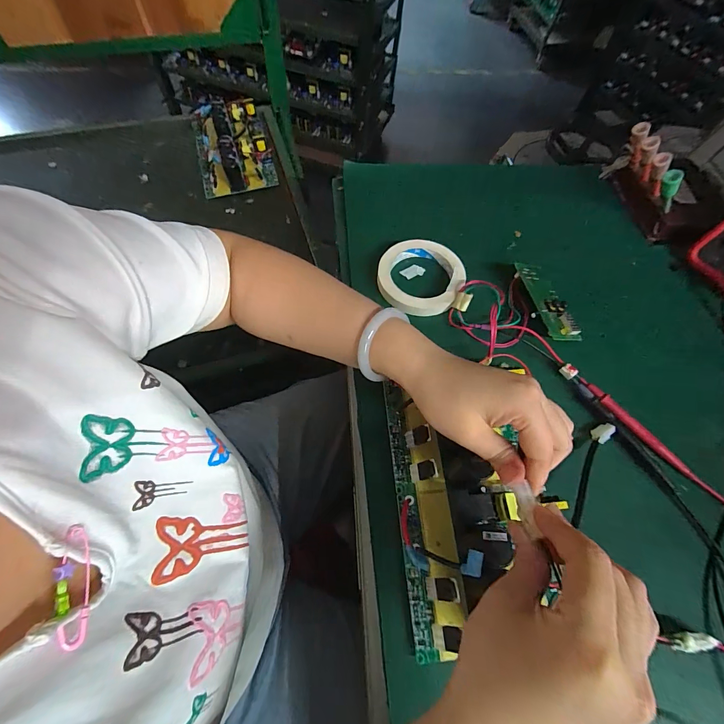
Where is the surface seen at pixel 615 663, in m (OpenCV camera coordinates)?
(0.108, 0.129, 0.151)

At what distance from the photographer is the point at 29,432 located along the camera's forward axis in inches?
7.18

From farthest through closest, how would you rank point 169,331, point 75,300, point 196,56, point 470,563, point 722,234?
point 196,56 → point 722,234 → point 169,331 → point 470,563 → point 75,300

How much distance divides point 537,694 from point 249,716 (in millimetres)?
354

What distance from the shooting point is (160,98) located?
60.08 inches

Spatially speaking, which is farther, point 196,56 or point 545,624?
point 196,56

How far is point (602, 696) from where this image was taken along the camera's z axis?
0.496 feet

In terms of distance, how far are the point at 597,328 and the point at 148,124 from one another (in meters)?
0.912

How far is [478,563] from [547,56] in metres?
2.832

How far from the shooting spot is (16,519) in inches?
6.61

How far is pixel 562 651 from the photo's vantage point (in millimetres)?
157

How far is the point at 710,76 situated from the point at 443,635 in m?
2.067

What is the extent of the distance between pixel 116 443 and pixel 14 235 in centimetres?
12.6

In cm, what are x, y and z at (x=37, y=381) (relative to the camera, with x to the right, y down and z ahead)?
(-17.4, 1.1, 19.0)

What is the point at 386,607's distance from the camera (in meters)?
0.302

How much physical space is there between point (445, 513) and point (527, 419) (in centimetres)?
13.7

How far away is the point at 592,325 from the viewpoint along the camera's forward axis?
0.409 m

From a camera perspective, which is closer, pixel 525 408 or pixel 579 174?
pixel 525 408

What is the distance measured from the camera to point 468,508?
0.303m

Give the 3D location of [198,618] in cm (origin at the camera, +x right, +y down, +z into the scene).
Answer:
(-10.7, 16.8, 23.2)

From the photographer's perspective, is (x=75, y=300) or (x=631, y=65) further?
(x=631, y=65)

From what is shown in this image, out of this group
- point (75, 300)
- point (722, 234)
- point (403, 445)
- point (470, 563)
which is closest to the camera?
point (75, 300)

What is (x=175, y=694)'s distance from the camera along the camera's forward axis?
0.201m
